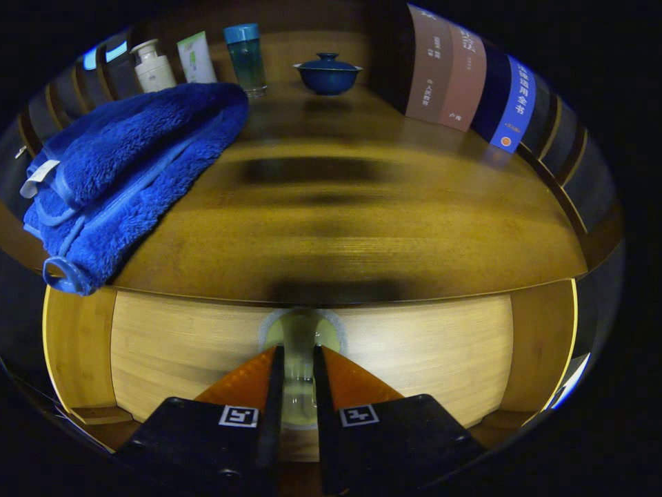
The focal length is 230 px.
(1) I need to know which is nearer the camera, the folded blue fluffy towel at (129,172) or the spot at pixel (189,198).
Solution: folded blue fluffy towel at (129,172)
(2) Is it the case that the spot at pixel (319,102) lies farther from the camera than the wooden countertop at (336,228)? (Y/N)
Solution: Y.
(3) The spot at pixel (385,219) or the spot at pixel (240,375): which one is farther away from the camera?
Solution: spot at pixel (385,219)
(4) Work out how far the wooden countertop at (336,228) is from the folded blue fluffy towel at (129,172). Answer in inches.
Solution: 4.7
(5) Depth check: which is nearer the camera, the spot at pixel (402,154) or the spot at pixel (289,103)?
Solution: spot at pixel (402,154)
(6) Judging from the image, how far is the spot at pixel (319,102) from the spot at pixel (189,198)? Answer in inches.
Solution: 6.8
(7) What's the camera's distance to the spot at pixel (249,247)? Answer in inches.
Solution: 4.0
